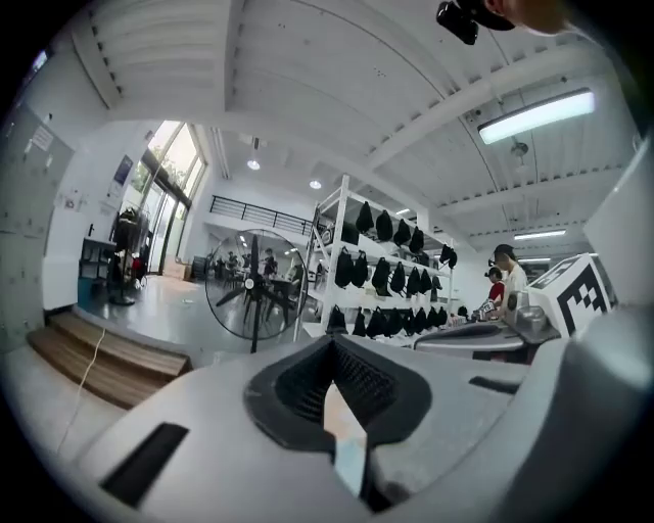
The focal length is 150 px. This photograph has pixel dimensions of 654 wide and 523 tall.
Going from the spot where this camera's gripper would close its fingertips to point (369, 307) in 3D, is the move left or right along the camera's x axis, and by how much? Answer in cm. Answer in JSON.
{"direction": "right", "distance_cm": 32.5}

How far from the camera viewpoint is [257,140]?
3841 mm

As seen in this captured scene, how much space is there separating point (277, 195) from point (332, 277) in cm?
638.9

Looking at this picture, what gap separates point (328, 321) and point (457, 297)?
17.463 ft

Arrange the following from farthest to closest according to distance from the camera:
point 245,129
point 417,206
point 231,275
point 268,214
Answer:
point 268,214 → point 417,206 → point 245,129 → point 231,275

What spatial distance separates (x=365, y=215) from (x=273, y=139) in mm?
1441

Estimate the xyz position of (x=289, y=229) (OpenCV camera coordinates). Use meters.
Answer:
(-1.718, -1.281, 6.573)

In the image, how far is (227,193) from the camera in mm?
5509

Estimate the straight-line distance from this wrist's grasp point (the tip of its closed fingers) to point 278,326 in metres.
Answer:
1.120

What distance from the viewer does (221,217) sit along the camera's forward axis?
5454 mm

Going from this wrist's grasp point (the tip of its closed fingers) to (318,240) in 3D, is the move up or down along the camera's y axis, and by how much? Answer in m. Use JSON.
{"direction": "up", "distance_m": 0.224}

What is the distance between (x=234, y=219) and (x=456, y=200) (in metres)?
7.177

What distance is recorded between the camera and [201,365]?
1080mm

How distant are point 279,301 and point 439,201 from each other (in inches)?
130.18

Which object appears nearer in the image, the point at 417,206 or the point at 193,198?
the point at 417,206

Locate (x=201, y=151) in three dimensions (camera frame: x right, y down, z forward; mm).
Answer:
(-4406, -3714, 3785)

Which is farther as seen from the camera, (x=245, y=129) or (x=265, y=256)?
(x=245, y=129)

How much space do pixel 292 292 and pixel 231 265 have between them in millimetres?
503

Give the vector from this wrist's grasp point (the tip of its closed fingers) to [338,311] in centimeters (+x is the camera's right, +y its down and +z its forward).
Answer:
(6.1, 31.6, 93.7)

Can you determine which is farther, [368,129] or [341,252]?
[368,129]

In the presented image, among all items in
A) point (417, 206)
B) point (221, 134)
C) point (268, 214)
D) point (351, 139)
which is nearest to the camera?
point (351, 139)

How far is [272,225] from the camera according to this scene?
6297mm

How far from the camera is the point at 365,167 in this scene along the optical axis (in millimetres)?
1911

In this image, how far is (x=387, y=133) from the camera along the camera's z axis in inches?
58.34

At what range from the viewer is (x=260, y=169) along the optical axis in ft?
17.419

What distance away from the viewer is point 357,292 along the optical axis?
118.6cm

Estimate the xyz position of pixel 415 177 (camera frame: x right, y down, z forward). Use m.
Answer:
(1.388, -1.309, 2.123)
